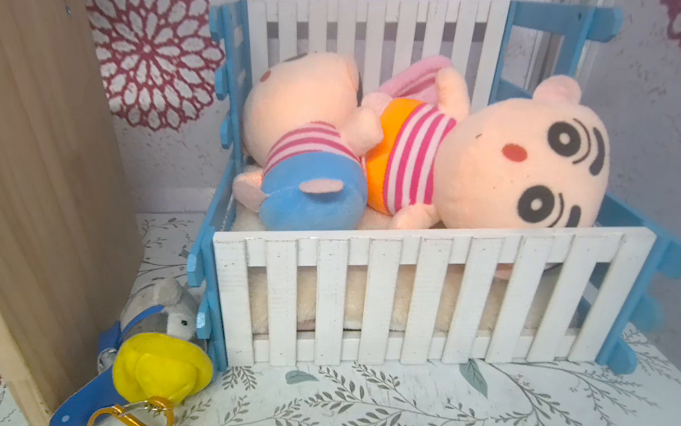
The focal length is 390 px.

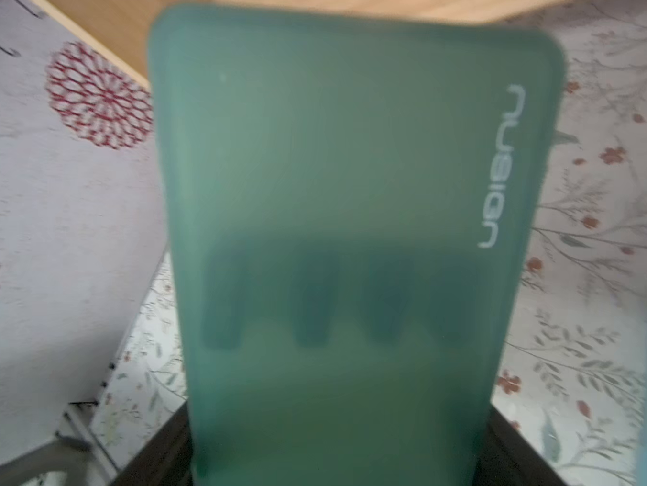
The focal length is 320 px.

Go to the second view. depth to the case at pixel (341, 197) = 0.059 m
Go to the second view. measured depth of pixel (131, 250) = 0.647 m
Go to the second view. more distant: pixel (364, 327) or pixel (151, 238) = Pixel (151, 238)
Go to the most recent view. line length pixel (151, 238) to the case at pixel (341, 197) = 0.709 m
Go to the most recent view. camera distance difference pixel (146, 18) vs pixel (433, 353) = 0.186 m
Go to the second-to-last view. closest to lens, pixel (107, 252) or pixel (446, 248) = Pixel (446, 248)
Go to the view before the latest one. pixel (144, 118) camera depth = 0.461 m
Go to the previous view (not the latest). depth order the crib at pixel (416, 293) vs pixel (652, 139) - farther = Pixel (652, 139)
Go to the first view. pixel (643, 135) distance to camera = 0.384 m
